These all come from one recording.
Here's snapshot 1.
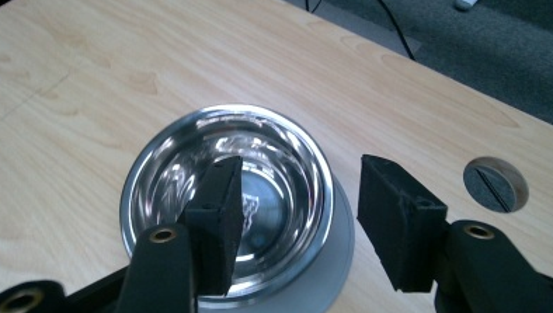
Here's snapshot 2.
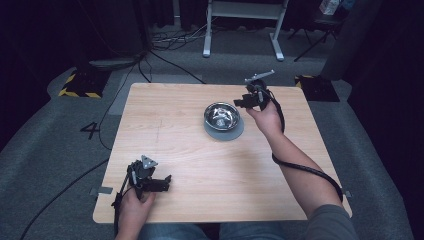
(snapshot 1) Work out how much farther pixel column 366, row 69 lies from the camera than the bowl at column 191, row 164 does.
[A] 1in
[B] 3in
[B]
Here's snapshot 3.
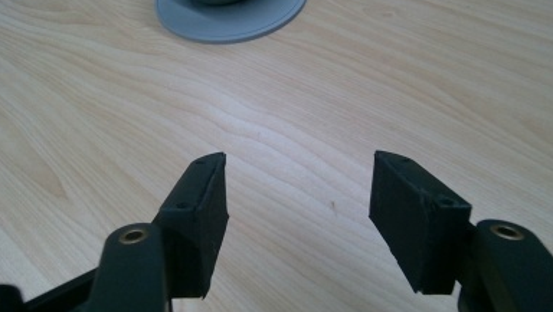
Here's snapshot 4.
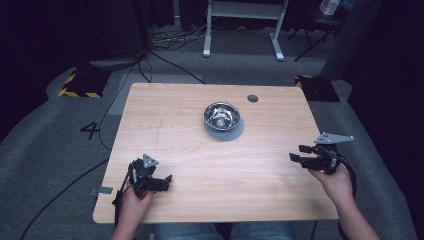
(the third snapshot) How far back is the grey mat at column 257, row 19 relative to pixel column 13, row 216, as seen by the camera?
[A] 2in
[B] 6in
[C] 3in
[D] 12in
[C]
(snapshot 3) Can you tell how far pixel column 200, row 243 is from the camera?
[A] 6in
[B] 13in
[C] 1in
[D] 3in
[D]
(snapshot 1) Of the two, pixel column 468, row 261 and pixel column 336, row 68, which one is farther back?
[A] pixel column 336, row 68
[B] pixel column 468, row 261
[A]
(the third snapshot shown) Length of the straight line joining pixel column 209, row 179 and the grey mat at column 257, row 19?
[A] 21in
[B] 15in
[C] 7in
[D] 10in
[D]
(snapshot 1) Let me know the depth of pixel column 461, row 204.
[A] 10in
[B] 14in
[A]
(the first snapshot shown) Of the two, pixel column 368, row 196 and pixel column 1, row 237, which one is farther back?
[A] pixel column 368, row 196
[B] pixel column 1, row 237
[B]
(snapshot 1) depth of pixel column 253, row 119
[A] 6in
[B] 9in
[B]
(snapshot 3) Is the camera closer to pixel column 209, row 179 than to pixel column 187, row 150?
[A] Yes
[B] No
[A]
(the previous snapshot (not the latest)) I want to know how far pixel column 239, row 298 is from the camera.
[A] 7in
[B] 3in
[A]
